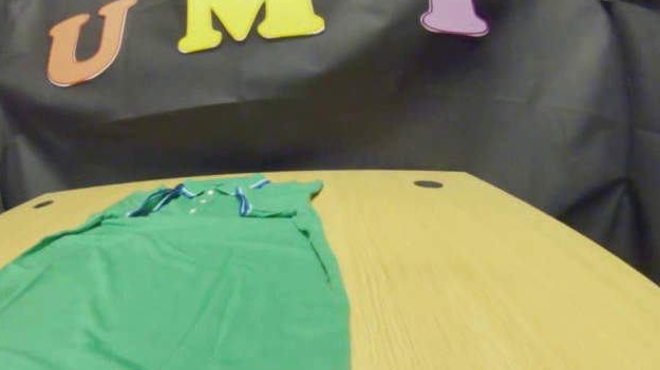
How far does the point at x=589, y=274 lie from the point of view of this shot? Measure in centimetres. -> 27.0
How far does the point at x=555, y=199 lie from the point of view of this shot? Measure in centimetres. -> 67.0
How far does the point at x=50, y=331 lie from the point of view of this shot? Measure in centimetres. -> 17.9
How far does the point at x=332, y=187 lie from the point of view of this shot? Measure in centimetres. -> 58.6
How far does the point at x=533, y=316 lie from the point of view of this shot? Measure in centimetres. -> 21.0
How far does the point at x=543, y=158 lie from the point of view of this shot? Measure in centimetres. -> 67.8
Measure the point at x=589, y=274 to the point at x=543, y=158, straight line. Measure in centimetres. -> 49.6
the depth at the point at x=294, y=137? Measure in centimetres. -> 74.9
